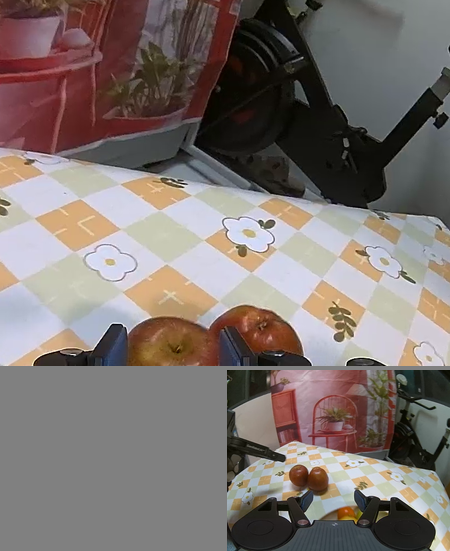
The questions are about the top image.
Which of the spot at pixel (x=21, y=167) or the exercise bike near (x=343, y=115) is the shorter distance from the camera?
A: the spot at pixel (x=21, y=167)
B: the exercise bike near (x=343, y=115)
Answer:
A: the spot at pixel (x=21, y=167)
Which of the spot at pixel (x=49, y=13) or the spot at pixel (x=170, y=13) is the shorter distance from the camera?
A: the spot at pixel (x=170, y=13)
B: the spot at pixel (x=49, y=13)
Answer:
B: the spot at pixel (x=49, y=13)
Which of the spot at pixel (x=357, y=198) or the spot at pixel (x=352, y=282) is the shorter distance from the camera?
A: the spot at pixel (x=352, y=282)
B: the spot at pixel (x=357, y=198)
Answer:
A: the spot at pixel (x=352, y=282)
Which of the spot at pixel (x=177, y=115) or the spot at pixel (x=1, y=154) is the shorter distance from the camera?
A: the spot at pixel (x=1, y=154)
B: the spot at pixel (x=177, y=115)
Answer:
A: the spot at pixel (x=1, y=154)
I'd like to know the distance between the exercise bike near (x=343, y=115) and the spot at pixel (x=170, y=13).
A: 535mm
B: 278mm
C: 1033mm
D: 144mm
Answer:
A: 535mm
Calculate the distance from the spot at pixel (x=357, y=198) to the spot at pixel (x=352, y=282).
A: 915mm
B: 1546mm
C: 542mm
Answer:
A: 915mm
I want to know how far the spot at pixel (x=177, y=115) is from the spot at pixel (x=21, y=167).
A: 1280mm
B: 897mm
C: 2605mm
D: 1826mm
Answer:
B: 897mm
